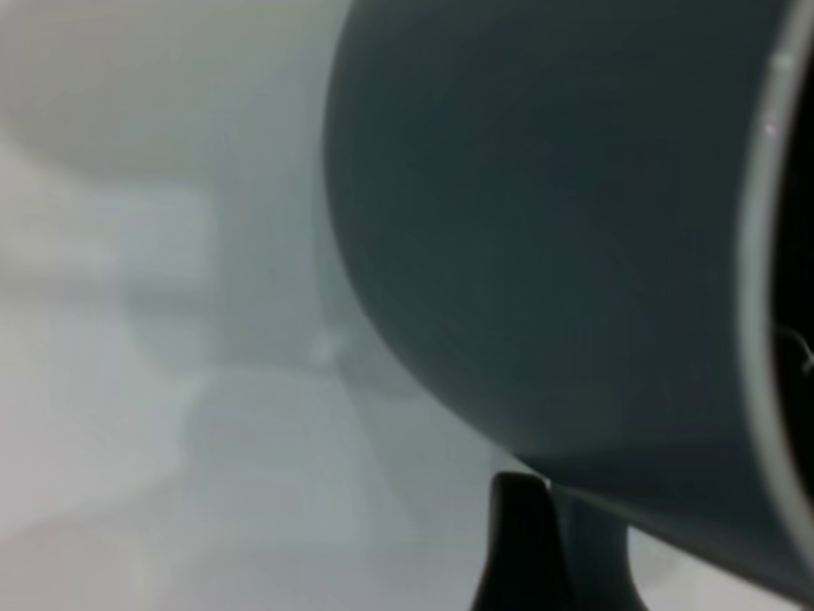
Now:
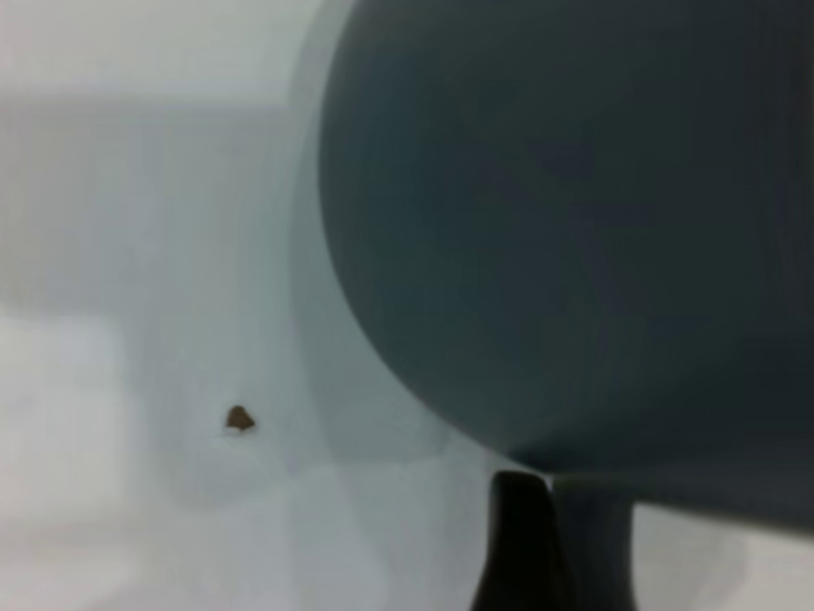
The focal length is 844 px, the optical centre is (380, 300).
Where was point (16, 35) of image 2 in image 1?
out of view
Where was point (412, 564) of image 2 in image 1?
out of view
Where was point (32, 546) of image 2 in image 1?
out of view
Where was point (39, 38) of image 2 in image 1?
out of view
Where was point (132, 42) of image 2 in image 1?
out of view
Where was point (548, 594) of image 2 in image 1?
on the gripper
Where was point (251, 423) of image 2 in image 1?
out of view
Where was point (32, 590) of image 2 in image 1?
out of view
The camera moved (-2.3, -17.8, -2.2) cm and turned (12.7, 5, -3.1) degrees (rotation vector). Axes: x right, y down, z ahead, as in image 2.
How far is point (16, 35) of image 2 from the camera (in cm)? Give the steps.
Match in image 1: out of view, so can't triangulate
Depth by eye ≈ 14.5 cm
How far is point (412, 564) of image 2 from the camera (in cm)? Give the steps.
Match in image 1: out of view, so can't triangulate
Depth by eye ≈ 18.3 cm
